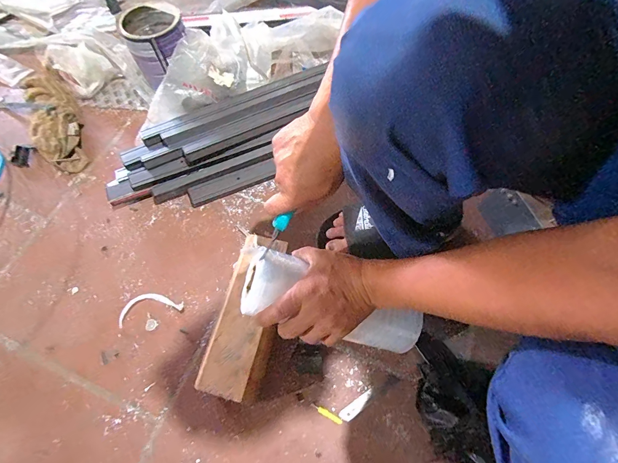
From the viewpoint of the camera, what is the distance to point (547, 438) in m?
0.192

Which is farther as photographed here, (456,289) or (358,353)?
(358,353)

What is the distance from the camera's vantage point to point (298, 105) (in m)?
0.678

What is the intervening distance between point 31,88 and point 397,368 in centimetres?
95.3

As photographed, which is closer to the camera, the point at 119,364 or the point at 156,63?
the point at 119,364

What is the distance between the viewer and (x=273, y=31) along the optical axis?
759 mm

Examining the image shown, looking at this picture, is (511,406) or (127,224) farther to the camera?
(127,224)

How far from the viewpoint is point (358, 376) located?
20.16 inches

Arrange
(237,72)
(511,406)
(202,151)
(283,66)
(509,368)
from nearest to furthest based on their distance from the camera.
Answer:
(511,406)
(509,368)
(202,151)
(237,72)
(283,66)

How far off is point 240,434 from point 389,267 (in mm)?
344

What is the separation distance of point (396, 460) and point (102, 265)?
23.00 inches

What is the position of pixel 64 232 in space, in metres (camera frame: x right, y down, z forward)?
(-0.468, 0.003, 0.621)

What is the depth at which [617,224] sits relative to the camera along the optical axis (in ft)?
0.665

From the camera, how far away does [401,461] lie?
1.541 feet

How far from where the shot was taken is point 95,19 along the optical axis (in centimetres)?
88.9

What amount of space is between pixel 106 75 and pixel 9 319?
557 millimetres

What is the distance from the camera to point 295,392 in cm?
50.2

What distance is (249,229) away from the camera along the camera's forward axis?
626 mm

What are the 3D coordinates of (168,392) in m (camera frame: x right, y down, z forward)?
(-0.218, 0.250, 0.504)

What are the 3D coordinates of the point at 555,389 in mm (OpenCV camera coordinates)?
(160, 103, 210)

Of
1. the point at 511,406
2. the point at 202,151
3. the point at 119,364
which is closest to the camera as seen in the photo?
the point at 511,406

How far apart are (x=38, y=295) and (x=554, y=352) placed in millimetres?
731

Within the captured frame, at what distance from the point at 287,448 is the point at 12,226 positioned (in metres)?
0.649
